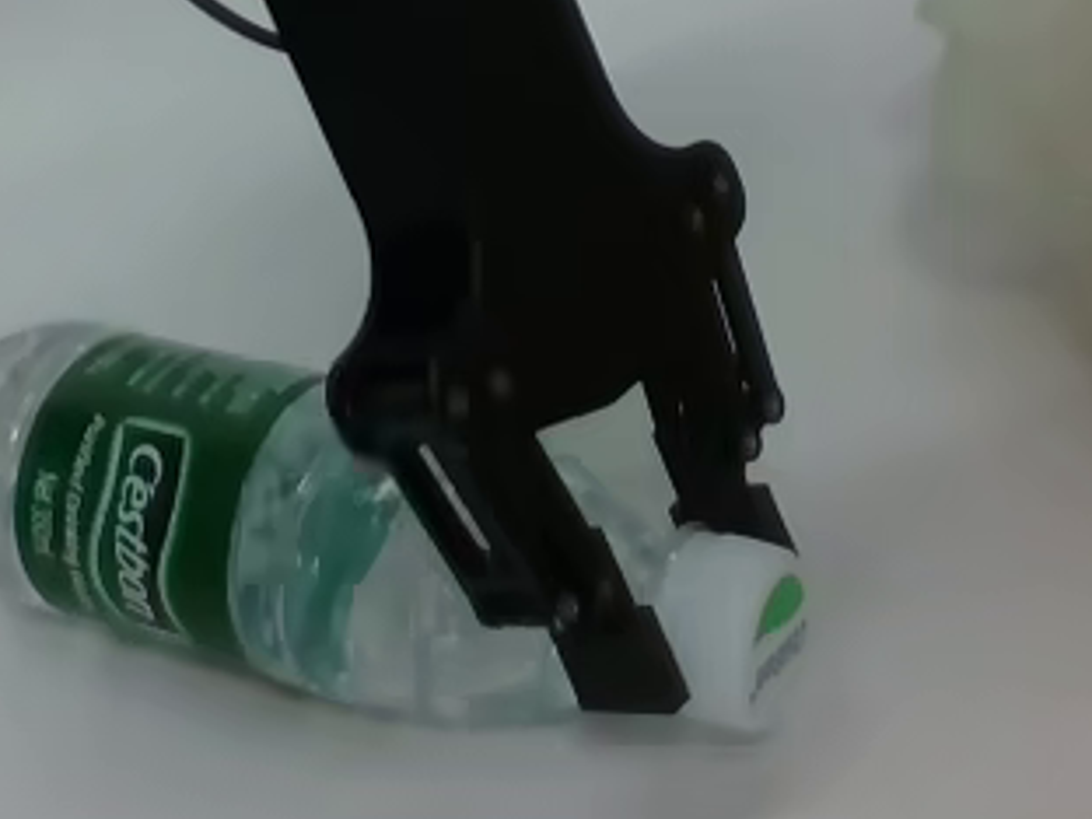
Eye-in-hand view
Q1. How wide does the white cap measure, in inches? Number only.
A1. 1.0

